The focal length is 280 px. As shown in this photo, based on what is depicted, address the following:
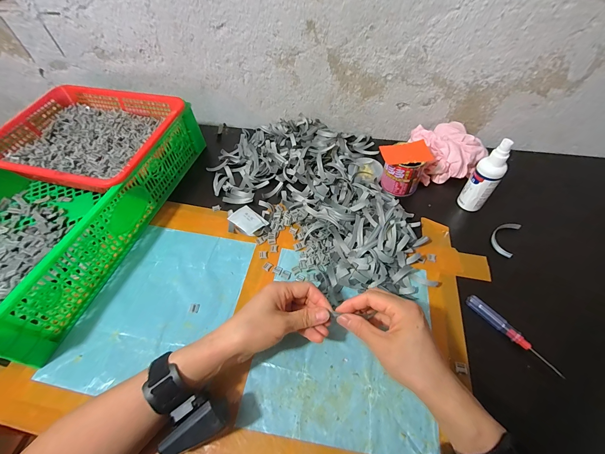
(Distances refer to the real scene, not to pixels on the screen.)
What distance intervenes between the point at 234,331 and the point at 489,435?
24.6cm

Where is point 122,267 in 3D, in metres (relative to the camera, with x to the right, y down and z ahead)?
(-0.281, 0.064, 0.440)

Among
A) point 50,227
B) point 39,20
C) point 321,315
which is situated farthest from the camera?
point 39,20

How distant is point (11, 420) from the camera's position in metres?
0.323

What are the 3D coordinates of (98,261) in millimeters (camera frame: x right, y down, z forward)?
(-304, 52, 418)

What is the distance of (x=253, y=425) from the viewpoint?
313mm

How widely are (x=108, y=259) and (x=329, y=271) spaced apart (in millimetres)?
340

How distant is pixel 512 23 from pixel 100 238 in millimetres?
693

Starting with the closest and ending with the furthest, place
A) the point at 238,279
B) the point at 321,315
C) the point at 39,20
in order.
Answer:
1. the point at 321,315
2. the point at 238,279
3. the point at 39,20

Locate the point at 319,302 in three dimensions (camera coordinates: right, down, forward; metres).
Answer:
(0.021, 0.090, 0.334)

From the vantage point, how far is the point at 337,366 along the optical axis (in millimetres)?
347

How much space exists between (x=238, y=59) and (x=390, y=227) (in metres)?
0.433

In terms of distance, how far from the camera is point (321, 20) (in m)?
0.468

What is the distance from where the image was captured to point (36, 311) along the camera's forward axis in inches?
13.51

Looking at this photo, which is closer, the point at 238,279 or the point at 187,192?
the point at 238,279

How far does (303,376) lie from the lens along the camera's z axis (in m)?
0.341

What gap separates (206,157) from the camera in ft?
2.041

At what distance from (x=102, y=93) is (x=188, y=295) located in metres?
0.480

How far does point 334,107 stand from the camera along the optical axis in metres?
0.585

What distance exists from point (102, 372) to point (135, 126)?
1.427 ft

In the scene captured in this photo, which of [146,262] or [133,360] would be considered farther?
[146,262]

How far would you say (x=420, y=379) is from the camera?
0.868 ft

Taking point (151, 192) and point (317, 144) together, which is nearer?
point (151, 192)
